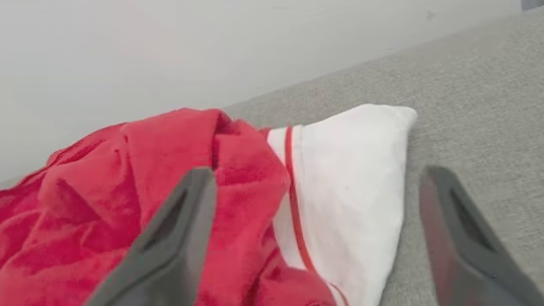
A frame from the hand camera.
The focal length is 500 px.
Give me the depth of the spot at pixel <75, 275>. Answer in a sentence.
Relative to the camera, the spot at pixel <75, 275> sits at a depth of 22.2 centimeters.
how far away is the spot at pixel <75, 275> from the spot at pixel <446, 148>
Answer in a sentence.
From the spot at pixel <446, 148> to the spot at pixel <75, 275> it is 18.8 centimeters.
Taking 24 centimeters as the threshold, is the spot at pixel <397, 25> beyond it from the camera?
yes
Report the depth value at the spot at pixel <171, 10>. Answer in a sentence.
The z-distance from the camera to the spot at pixel <171, 10> is 52.4 centimeters.
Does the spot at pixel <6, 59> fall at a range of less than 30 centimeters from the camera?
no
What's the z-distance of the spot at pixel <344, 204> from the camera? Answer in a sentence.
The estimated depth of the spot at pixel <344, 204> from the camera is 22.1 centimeters.
